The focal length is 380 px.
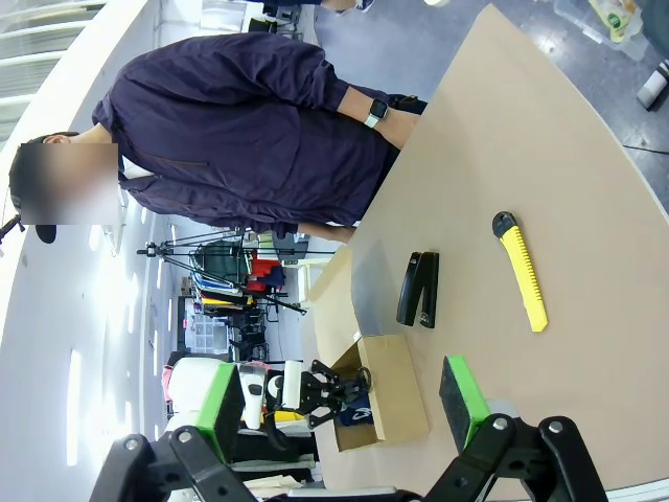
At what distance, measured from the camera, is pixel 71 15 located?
9.609ft

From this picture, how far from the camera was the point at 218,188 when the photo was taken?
77.8 cm

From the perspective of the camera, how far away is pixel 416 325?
62.3 cm

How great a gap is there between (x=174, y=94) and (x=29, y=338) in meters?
2.541

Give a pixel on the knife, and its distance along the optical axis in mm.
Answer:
[520, 270], 394 mm

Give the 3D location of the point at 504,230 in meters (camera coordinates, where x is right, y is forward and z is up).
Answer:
(0.197, 0.414, 0.030)

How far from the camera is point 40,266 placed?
2301 millimetres

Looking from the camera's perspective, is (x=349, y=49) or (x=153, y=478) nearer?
(x=153, y=478)

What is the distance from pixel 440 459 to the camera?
532 millimetres

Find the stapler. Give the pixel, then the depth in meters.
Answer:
[417,289], 0.558 meters

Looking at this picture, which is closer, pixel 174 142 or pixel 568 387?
pixel 568 387

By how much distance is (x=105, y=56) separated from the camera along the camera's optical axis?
2.777 meters

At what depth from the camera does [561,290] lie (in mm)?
348

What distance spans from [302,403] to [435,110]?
53.7cm

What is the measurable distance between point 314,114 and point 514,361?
0.582m

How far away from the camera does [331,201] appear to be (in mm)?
833

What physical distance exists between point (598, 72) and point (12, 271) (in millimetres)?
3328

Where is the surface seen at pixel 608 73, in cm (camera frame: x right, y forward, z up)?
(95.0, 96.4, 63.5)

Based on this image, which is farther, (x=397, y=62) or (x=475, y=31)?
(x=397, y=62)
